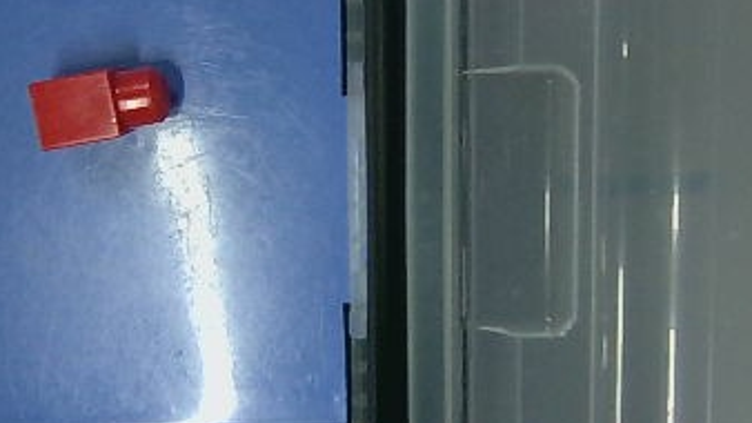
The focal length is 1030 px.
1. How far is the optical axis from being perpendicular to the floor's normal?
80°.
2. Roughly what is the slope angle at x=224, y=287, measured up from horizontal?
0°.
